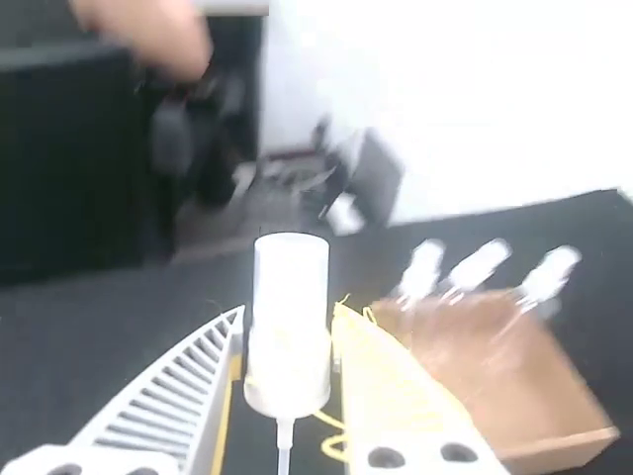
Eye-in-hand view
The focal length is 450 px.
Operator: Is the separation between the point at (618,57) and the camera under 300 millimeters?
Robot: no
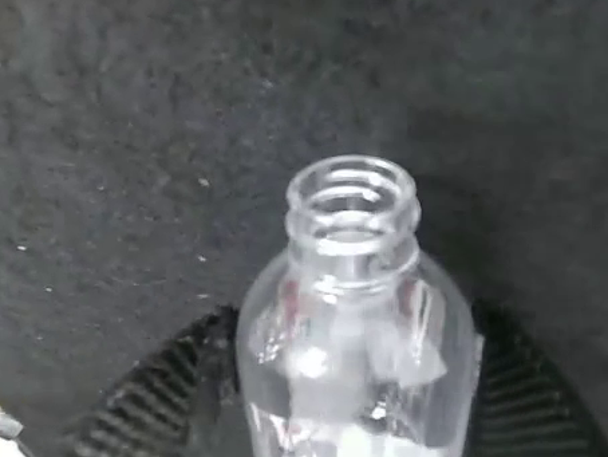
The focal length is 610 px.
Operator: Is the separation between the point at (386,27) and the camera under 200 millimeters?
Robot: yes
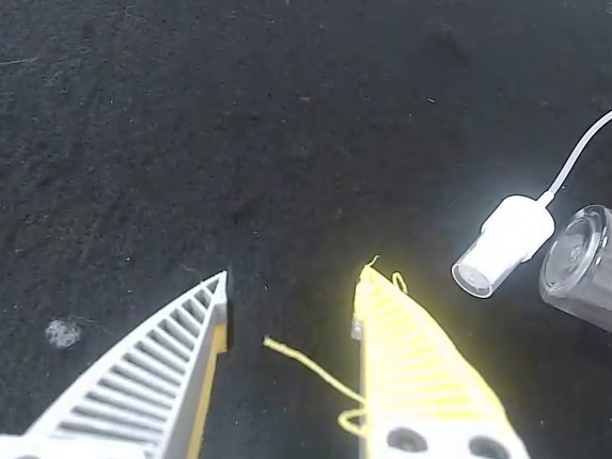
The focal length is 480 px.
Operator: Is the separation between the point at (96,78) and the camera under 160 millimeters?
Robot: no
